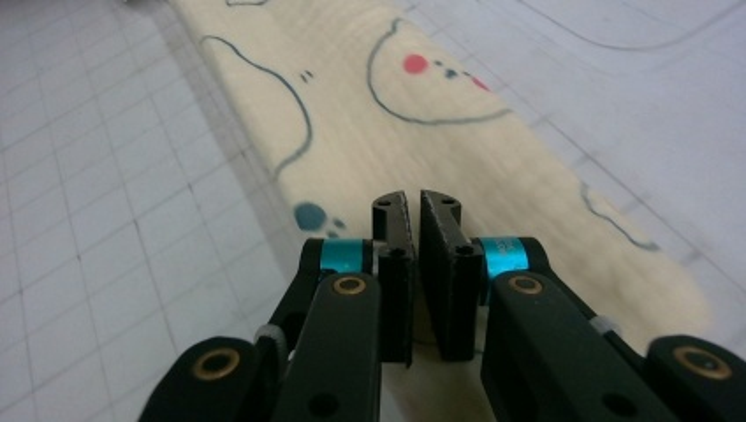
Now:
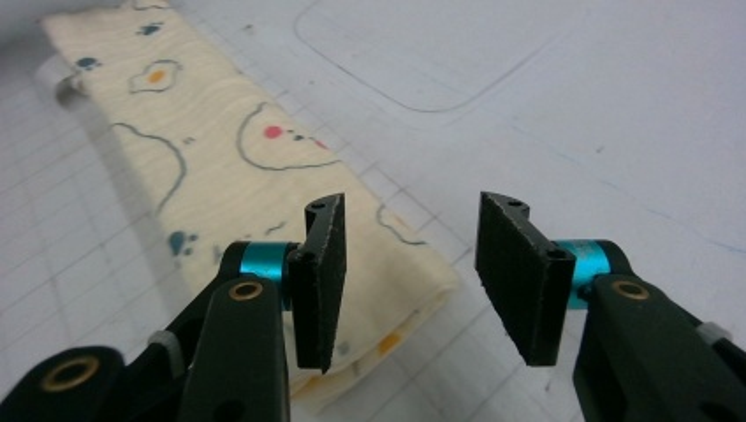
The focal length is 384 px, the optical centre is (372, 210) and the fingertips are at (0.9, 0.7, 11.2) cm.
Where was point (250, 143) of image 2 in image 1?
[385, 80]
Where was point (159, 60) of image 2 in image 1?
out of view
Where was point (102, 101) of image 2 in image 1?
[196, 14]
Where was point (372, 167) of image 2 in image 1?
[543, 121]
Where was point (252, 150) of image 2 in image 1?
[388, 91]
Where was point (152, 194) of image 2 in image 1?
[266, 146]
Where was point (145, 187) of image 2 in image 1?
[256, 134]
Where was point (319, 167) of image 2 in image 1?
[483, 123]
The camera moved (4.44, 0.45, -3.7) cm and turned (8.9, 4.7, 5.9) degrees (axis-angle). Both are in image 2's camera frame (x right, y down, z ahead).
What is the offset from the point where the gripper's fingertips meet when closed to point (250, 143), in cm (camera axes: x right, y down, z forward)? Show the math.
Same point in image 1: (385, 80)
Lens distortion: small
With the camera's turn undone = (385, 80) rotated by (-8.9, -4.7, -5.9) degrees = (344, 144)
Shift in x = 344 - 250 = 94 px
Pixels from centre = 344 - 372 = -28 px
Depth = (focal length × move right - pixels from centre × move ahead) / shift = (384 × 4.44 - (-28) × (-3.7)) / 94 = (1704.96 - 103.6) / 94 = 1601.36 / 94 = 17.0 cm
Right of the camera = (x - centre x) × depth / focal length = (250 - 372) × 17.0 / 384 = -5.4 cm
Down from the camera = (y - centre y) × depth / focal length = (143 - 210) × 17.0 / 384 = -3.0 cm
From the fingertips = (right, down, depth) - fingertips = (-5.4, -3.0, 17.0) - (0.9, 0.7, 11.2) = (-6.3, -3.7, 5.8) cm
Between the fingers? no
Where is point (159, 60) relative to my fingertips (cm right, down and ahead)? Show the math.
Same point in image 1: out of view, so can't triangulate
Depth ≈ 21.8 cm
Right of the camera = (x - centre x) × depth / focal length = (159 - 372) × 21.8 / 384 = -12.1 cm
Down from the camera = (y - centre y) × depth / focal length = (60 - 210) × 21.8 / 384 = -8.5 cm
From the fingertips = (right, down, depth) - fingertips = (-12.1, -8.5, 21.8) - (0.9, 0.7, 11.2) = (-13.0, -9.2, 10.6) cm
Between the fingers? no
